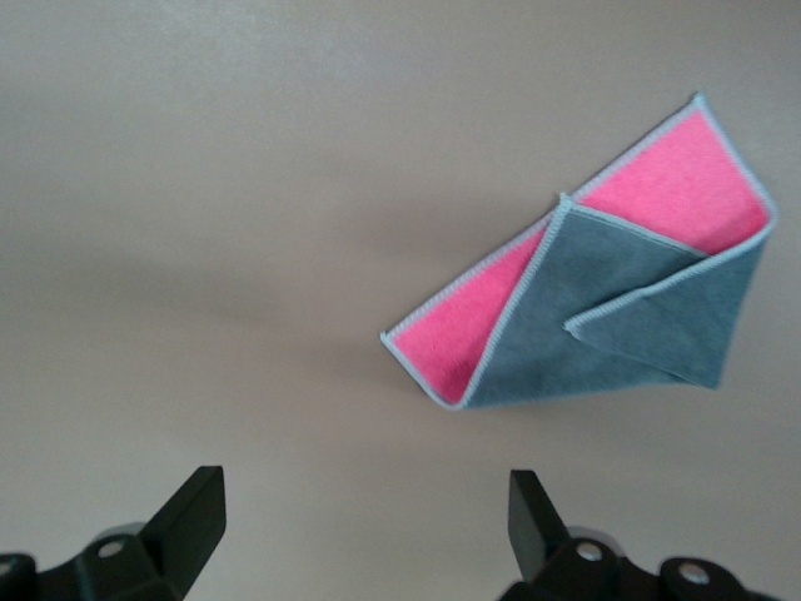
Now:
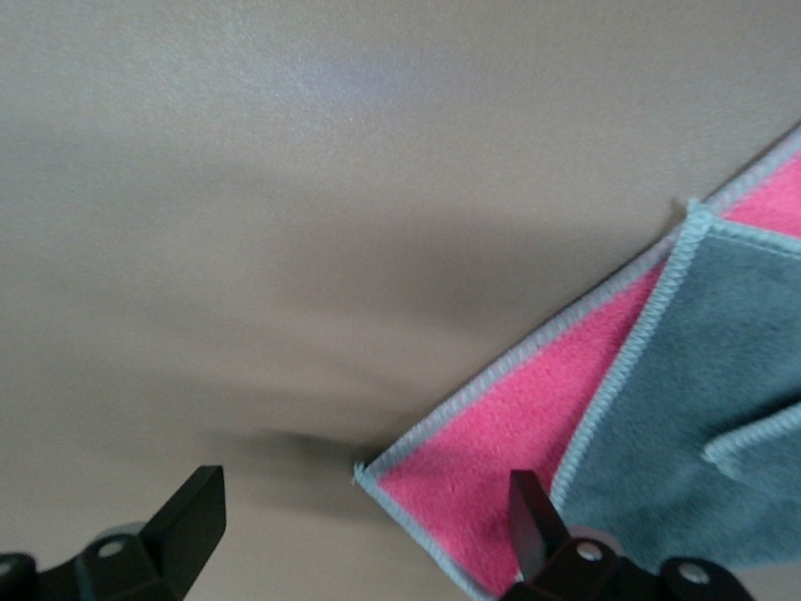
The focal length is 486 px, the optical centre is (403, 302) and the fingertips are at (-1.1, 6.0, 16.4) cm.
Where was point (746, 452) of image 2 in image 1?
[584, 325]
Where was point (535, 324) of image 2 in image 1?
[480, 256]
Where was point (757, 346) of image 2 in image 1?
[593, 271]
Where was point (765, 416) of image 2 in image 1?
[594, 306]
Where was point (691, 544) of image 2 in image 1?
[561, 378]
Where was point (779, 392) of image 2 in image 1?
[602, 294]
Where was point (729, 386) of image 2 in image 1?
[578, 291]
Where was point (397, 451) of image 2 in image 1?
[404, 325]
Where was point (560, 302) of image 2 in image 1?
[494, 244]
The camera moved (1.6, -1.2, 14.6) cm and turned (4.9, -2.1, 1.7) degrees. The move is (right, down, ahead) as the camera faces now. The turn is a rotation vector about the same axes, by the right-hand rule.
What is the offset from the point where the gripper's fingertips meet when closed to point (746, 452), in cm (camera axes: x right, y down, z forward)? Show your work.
Match in image 1: (584, 325)
Lens distortion: small
Corrected for the turn = (584, 325) rotated by (-4.9, 2.1, -1.7) degrees = (607, 362)
Parallax in x = 607 - 746 = -139 px
Pixels from centre = 607 - 403 = 204 px
Depth = (focal length · move right - pixels from centre · move ahead) / parallax = (486 · 1.6 - 204 · 14.6) / (-139) = (777.6 - 2978.4) / (-139) = -2200.8 / (-139) = 15.8 cm
Right of the camera ≈ 11.3 cm
Down from the camera ≈ 4.9 cm
Offset = (right, down, depth) - fingertips = (11.3, 4.9, 15.8) - (-1.1, 6.0, 16.4) = (12.4, -1.1, -0.6) cm
Is that point where the fingertips would close? no
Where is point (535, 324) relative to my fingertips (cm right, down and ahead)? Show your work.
Match in image 1: (480, 256)
Lens distortion: small
Corrected for the turn = (480, 256) rotated by (-4.9, 2.1, -1.7) degrees = (497, 295)
Parallax in x = 497 - 535 = -38 px
Pixels from centre = 497 - 403 = 94 px
Depth = (focal length · move right - pixels from centre · move ahead) / parallax = (486 · 1.6 - 94 · 14.6) / (-38) = (777.6 - 1372.4) / (-38) = -594.8 / (-38) = 15.7 cm
Right of the camera = (x - centre x) · depth / focal length = (535 - 403) · 15.7 / 486 = 4.3 cm
Down from the camera = (y - centre y) · depth / focal length = (324 - 302) · 15.7 / 486 = 0.7 cm
Offset = (right, down, depth) - fingertips = (4.3, 0.7, 15.7) - (-1.1, 6.0, 16.4) = (5.4, -5.3, -0.7) cm
Is that point where the fingertips would close? no
